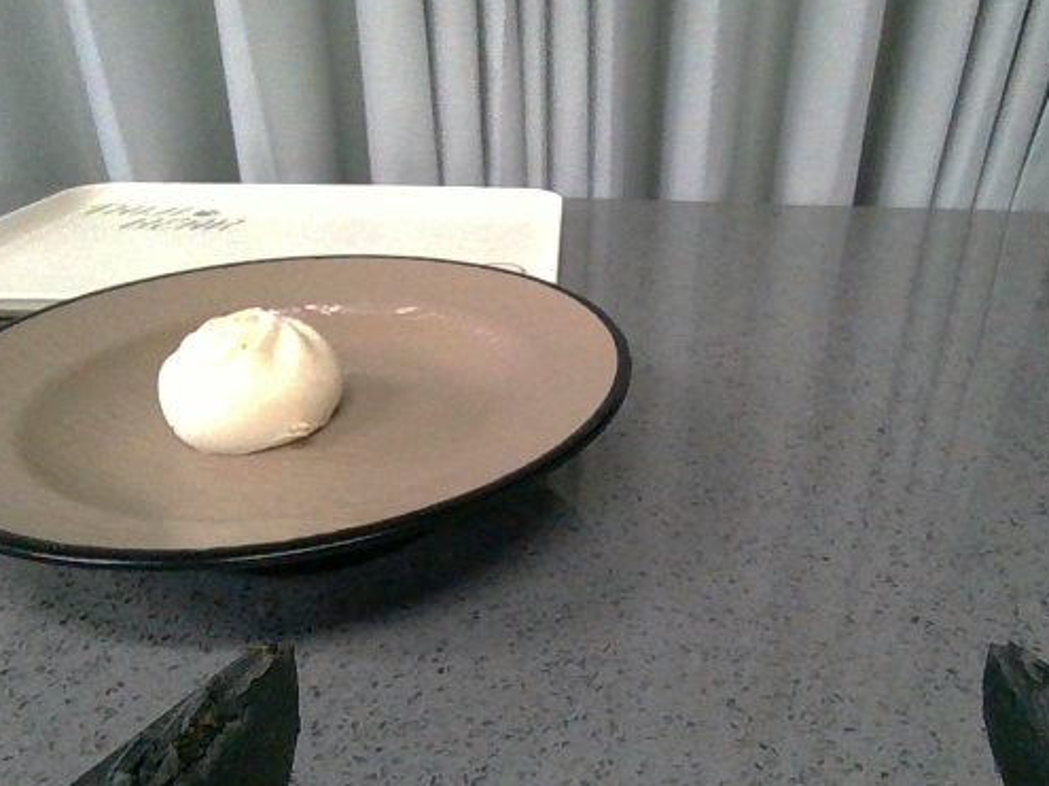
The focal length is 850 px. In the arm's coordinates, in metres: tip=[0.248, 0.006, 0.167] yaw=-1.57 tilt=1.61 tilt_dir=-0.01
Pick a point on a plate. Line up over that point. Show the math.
Plate: pixel (32, 445)
Where the gripper would land: below the image
Gap right in the image ≈ -0.168 m
Gap up in the image ≈ 0.153 m
Image right, in the arm's axes = (cos(yaw), sin(yaw)) = (cos(-1.57), sin(-1.57)) = (0.001, -1.000)
Image up, in the arm's axes = (-sin(yaw), cos(yaw)) = (1.000, 0.001)
Move = gap right · image right + gap up · image up = -0.168 · (0.001, -1.000) + 0.153 · (1.000, 0.001) = (0.153, 0.168) m
Target = tip + move = (0.248, 0.006) + (0.153, 0.168) = (0.401, 0.174) m
Distance to move = √(0.153² + 0.168²) = 0.227 m
Lined up already (within 0.02 m)? 0.227 ≥ 0.02, so no
